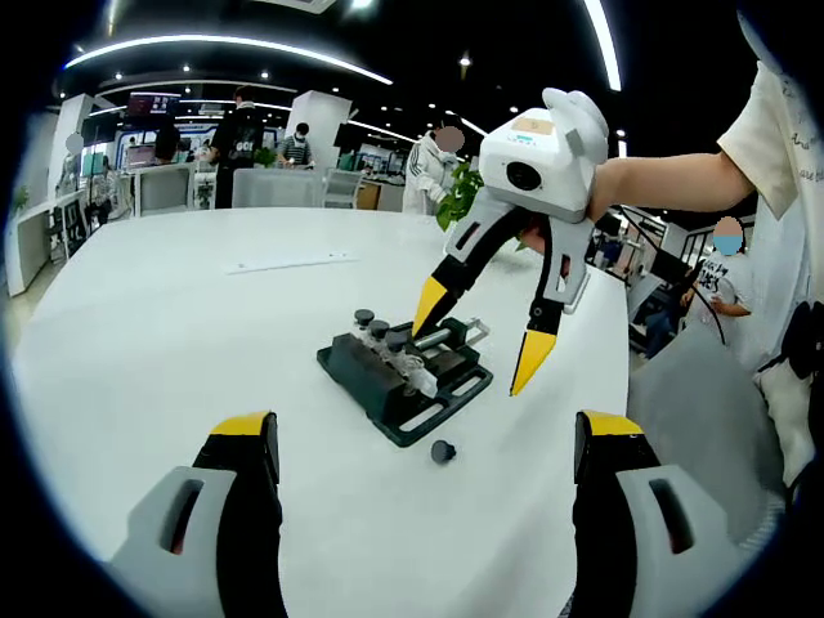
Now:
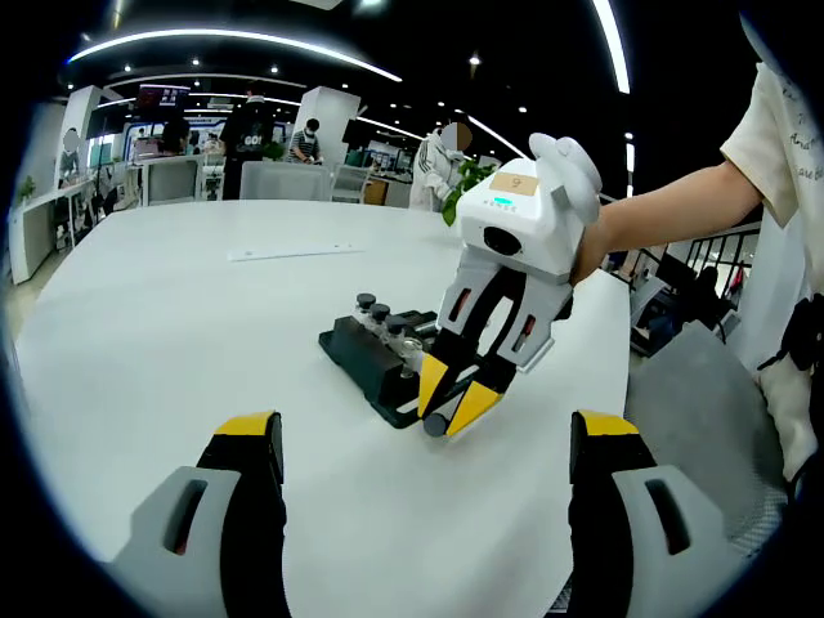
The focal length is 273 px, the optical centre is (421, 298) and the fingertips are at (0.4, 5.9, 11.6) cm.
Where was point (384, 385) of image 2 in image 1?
[387, 405]
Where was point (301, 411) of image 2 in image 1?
[300, 428]
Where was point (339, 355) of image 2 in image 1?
[338, 373]
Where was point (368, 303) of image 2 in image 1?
[367, 320]
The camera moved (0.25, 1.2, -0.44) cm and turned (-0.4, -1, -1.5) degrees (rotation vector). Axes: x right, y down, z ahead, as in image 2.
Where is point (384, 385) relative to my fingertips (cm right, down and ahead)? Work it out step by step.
Same point in image 1: (387, 405)
Lens distortion: too large to triangulate
Estimated depth ≈ 20.8 cm
Right of the camera ≈ -3.0 cm
Down from the camera ≈ 7.0 cm
From the fingertips = (right, down, depth) − fingertips = (-3.0, 7.0, 20.8) − (0.4, 5.9, 11.6) = (-3.4, 1.1, 9.2) cm
Between the fingers? no
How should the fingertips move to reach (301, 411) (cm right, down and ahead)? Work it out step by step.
Same point in image 1: (300, 428)
Lens distortion: too large to triangulate
Estimated depth ≈ 19.0 cm
Right of the camera ≈ -9.6 cm
Down from the camera ≈ 9.1 cm
From the fingertips = (right, down, depth) − fingertips = (-9.6, 9.1, 19.0) − (0.4, 5.9, 11.6) = (-10.0, 3.2, 7.4) cm
Between the fingers? no
